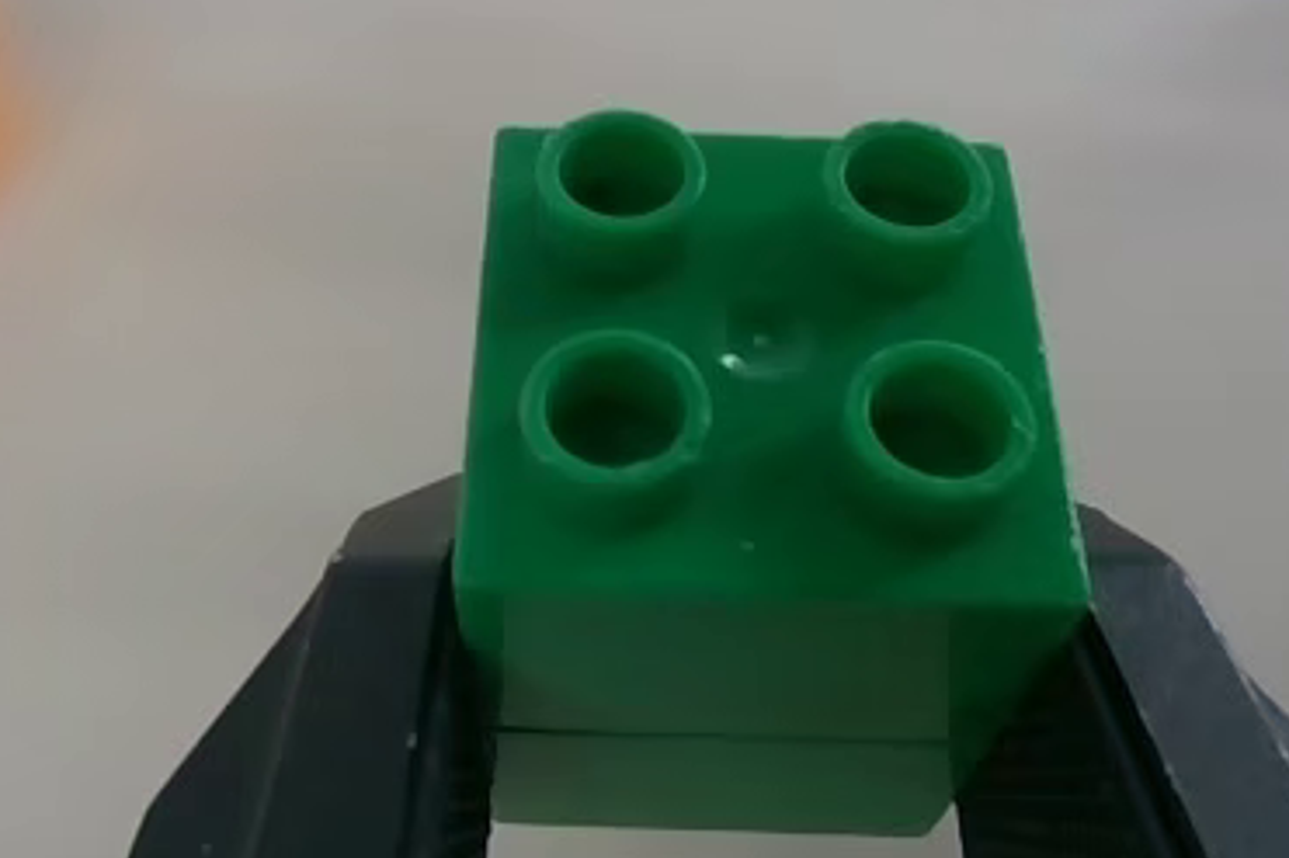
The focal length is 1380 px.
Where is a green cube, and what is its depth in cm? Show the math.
Pixel: (773, 567)
Edge pixels: (466, 462), (1064, 484)
Size in the image = √((1064 − 466)² + (484 − 462)²) = 598 px
Actual size ≈ 3.2 cm
Depth = focal length × actual size ÷ size in the image = 1380 × 3.2 ÷ 598 = 7.4 cm
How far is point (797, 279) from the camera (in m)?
0.080
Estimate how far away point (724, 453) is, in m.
0.074
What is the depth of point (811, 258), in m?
0.081
